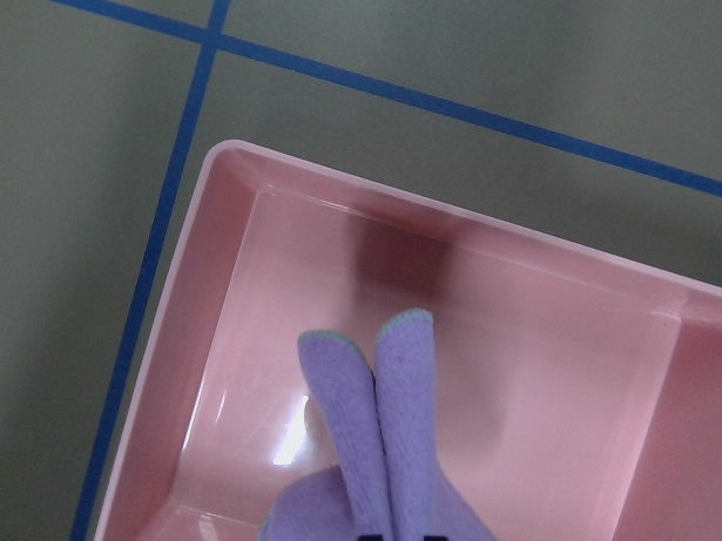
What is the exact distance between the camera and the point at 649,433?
1.215ft

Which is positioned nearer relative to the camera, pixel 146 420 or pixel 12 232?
pixel 146 420

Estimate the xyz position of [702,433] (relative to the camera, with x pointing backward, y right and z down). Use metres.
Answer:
(-0.333, 0.210, 0.100)

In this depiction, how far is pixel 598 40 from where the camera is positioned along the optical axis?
0.362 meters

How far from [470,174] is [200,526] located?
0.293 meters

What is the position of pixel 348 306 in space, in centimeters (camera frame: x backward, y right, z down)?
(-35.9, -0.9, 2.4)

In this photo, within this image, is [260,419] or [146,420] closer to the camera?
[146,420]

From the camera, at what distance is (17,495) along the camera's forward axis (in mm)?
362

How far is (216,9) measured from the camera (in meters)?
0.351

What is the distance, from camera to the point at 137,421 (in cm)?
26.4

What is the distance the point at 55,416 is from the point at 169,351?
0.468ft

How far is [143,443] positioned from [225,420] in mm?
81

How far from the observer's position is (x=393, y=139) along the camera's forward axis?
360 mm

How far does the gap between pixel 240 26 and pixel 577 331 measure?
0.301 metres

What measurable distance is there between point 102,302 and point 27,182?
0.091 meters

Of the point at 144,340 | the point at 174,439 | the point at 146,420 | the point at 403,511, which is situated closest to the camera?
the point at 403,511

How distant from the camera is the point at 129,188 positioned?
354 millimetres

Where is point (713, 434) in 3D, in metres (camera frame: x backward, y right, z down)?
(-0.327, 0.213, 0.099)

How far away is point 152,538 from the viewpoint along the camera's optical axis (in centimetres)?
33.1

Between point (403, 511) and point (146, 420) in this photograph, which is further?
point (146, 420)

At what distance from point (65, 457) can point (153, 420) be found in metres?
0.125

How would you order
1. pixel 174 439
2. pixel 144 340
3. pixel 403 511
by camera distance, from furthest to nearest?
1. pixel 144 340
2. pixel 174 439
3. pixel 403 511

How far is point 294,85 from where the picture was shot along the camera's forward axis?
1.166 ft
